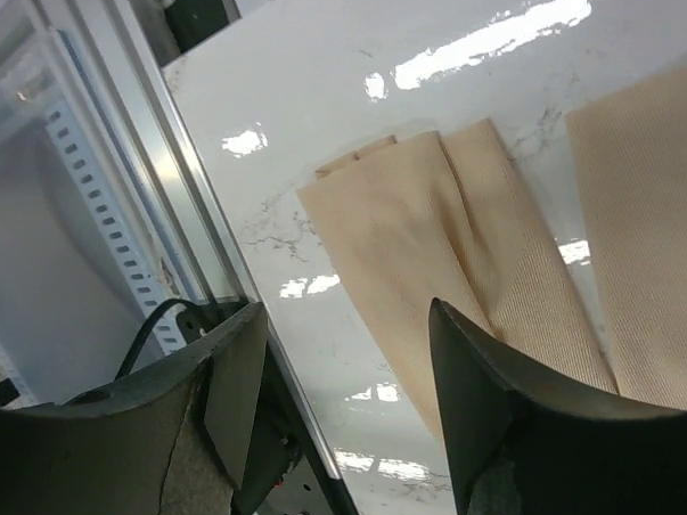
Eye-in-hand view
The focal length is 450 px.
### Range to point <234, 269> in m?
Approximately 0.279 metres.

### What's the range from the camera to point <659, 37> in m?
Approximately 0.133 metres.

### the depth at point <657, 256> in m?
Approximately 0.158 metres.

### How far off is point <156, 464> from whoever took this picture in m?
Approximately 0.067 metres.

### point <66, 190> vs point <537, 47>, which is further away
Point <66, 190>.

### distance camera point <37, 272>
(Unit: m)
Approximately 0.423 metres.

